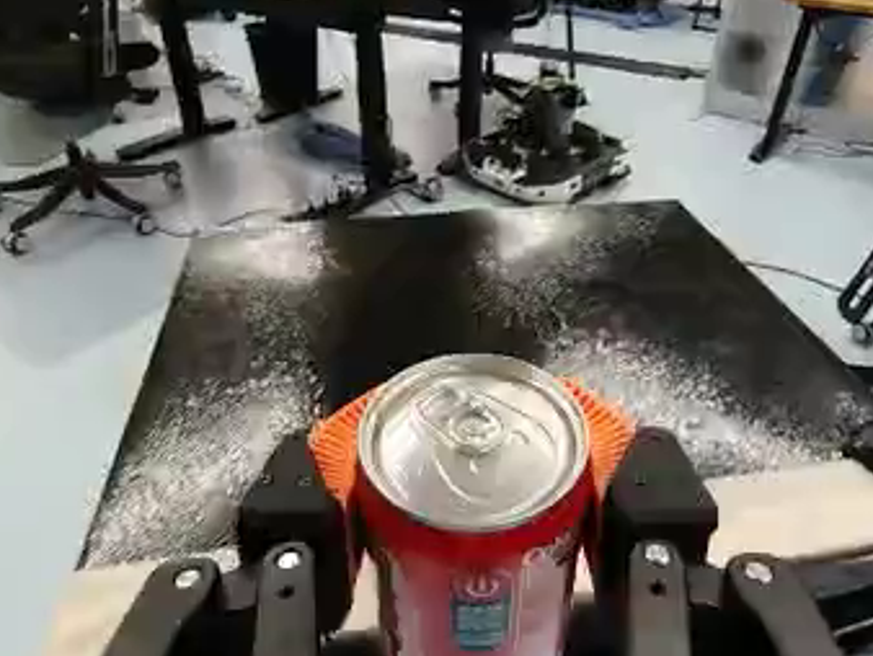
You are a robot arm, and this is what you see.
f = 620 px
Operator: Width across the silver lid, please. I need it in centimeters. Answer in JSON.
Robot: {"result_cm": 5.5}
